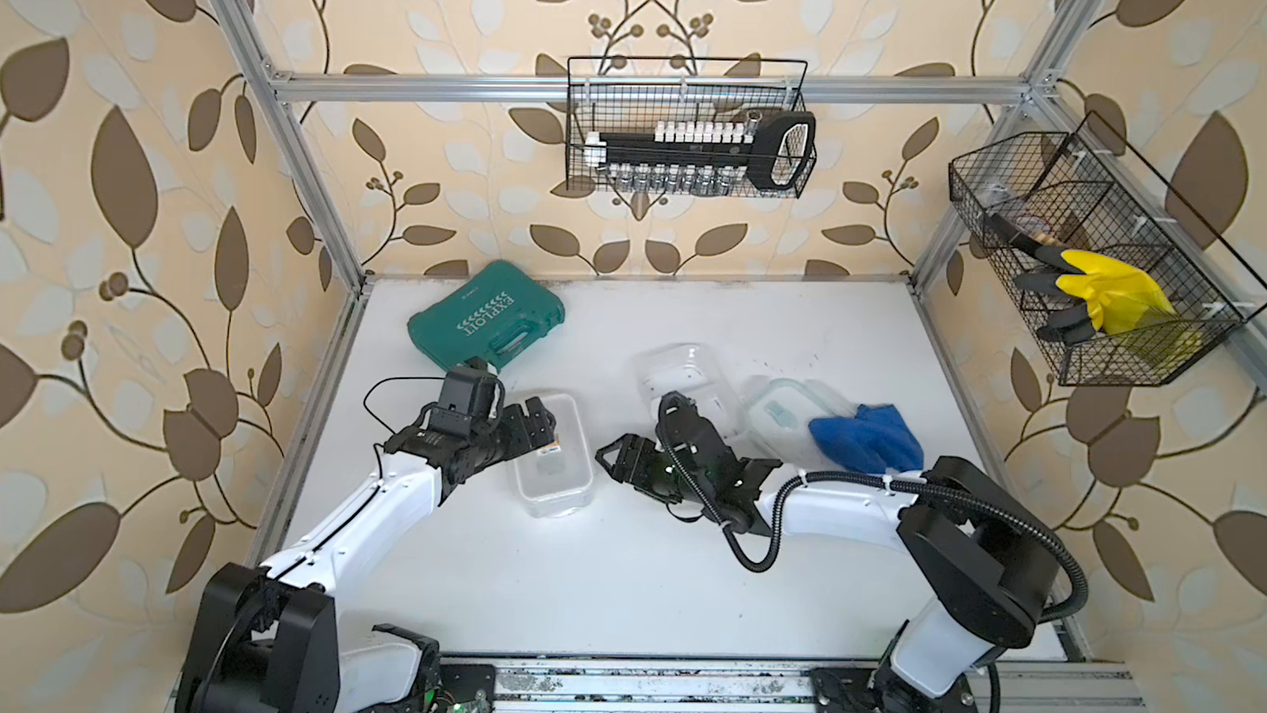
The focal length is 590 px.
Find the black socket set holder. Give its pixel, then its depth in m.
(681, 155), 0.864 m
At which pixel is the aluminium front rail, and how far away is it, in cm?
(531, 701), 76.3 cm
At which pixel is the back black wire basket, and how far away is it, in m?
(697, 127), 0.827 m
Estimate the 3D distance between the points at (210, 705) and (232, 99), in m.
0.825
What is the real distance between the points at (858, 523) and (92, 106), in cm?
90.5
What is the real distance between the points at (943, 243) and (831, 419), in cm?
47.4
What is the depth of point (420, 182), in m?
1.100
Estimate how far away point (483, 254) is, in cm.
121.6
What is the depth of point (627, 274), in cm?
126.5
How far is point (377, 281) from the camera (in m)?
1.241
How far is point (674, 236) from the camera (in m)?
1.189
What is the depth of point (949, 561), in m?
0.456
